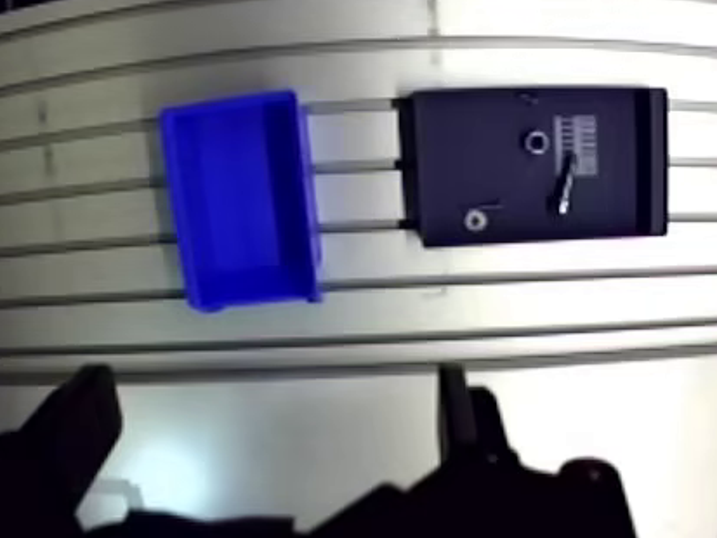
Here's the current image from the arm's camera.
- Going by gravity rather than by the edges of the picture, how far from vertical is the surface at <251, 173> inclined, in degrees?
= 89
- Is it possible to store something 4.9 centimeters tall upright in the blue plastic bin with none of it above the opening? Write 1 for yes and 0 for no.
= 1
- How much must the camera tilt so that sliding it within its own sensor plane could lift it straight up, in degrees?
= 76
